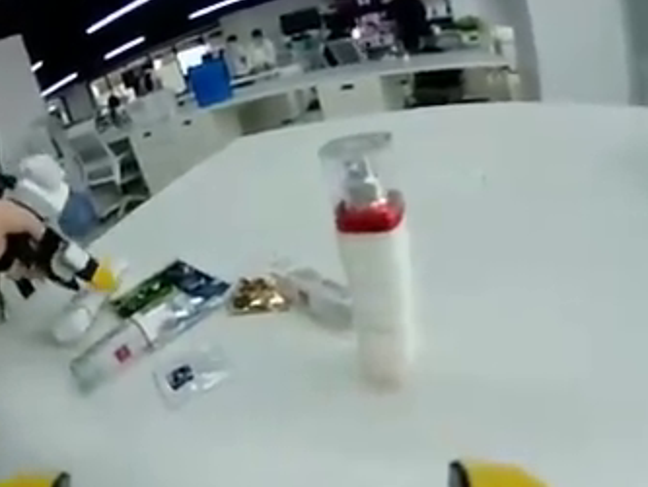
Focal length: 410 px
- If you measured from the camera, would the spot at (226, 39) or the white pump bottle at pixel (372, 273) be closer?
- The white pump bottle at pixel (372, 273), it seems.
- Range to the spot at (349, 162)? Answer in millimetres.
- 225 millimetres or so.
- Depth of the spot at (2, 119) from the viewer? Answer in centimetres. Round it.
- That's 331 centimetres.
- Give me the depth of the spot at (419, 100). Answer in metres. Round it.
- Close to 3.13 metres.
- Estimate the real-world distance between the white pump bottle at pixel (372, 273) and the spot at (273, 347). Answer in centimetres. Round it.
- Around 14 centimetres.
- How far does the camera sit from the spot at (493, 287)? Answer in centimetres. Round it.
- It's 35 centimetres away.
